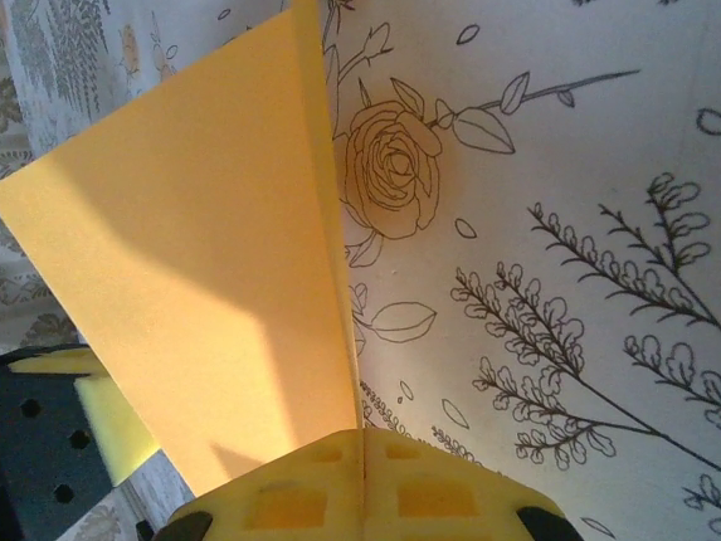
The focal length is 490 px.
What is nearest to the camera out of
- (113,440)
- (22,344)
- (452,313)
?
(452,313)

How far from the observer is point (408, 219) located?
93mm

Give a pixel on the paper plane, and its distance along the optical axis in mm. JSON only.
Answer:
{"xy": [204, 268], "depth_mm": 106}

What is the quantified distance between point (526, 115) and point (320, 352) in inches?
2.65

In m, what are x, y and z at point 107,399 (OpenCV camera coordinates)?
(-0.077, 0.039, 0.148)

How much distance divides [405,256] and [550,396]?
36mm

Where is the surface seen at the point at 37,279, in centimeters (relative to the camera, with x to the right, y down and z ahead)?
(-39.1, 1.1, 58.6)

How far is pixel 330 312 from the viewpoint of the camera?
108 millimetres

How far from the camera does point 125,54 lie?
0.646ft

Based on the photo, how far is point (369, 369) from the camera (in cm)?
11.4

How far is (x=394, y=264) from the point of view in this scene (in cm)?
9.9

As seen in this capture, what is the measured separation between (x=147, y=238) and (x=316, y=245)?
0.120 feet

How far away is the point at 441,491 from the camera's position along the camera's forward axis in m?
0.07

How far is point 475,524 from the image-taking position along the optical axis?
0.06 m

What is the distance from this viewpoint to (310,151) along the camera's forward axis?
3.76 inches

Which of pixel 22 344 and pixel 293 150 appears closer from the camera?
pixel 293 150

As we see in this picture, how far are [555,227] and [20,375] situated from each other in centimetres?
15.7

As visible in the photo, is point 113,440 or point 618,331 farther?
point 113,440
